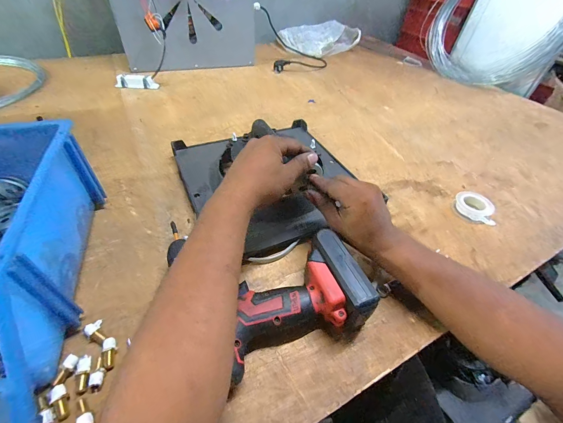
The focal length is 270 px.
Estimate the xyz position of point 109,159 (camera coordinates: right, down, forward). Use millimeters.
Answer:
(-333, -100, 521)

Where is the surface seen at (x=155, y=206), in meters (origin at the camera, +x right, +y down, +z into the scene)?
(-0.210, -0.009, 0.445)

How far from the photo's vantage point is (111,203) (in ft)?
1.439

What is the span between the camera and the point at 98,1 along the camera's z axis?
0.811 metres

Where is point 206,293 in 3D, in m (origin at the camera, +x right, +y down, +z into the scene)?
(-0.063, 0.068, 0.225)

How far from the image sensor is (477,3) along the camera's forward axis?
103.2 centimetres

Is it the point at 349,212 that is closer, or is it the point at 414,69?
the point at 349,212

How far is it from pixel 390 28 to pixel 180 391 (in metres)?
1.881

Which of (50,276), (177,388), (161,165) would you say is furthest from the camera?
(161,165)

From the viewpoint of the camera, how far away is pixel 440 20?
3.452 ft

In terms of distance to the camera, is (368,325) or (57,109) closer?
(368,325)

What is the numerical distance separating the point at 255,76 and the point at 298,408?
918 millimetres

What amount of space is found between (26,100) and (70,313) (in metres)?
0.674

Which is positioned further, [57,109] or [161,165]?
[57,109]

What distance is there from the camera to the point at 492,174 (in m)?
0.582

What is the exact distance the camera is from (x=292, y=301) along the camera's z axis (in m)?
0.292

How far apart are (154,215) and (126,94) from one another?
482mm

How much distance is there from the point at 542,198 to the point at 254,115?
2.142 ft

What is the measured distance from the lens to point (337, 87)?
0.899 meters

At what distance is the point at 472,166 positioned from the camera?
60.6cm

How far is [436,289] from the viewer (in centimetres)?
30.9

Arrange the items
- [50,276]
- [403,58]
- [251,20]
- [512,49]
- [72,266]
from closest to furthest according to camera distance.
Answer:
[50,276], [72,266], [251,20], [512,49], [403,58]

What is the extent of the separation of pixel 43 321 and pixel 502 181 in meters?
0.775
